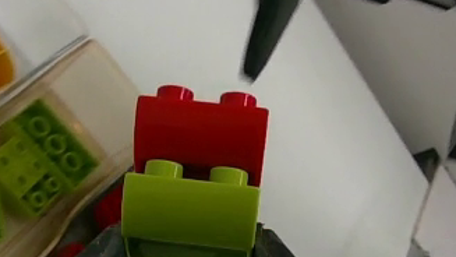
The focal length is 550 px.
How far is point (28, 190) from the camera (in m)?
0.35
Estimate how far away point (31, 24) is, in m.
0.42
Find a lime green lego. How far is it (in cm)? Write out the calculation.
Location: (190, 224)
Endpoints: (122, 209), (256, 224)
Span in pixels = √((256 − 122)² + (224 − 209)²) = 135 px
Actual span ≈ 3.1 cm
Depth = focal length × actual span ÷ span in pixels = 550 × 3.1 ÷ 135 = 12.6 cm
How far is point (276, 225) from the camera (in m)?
0.55
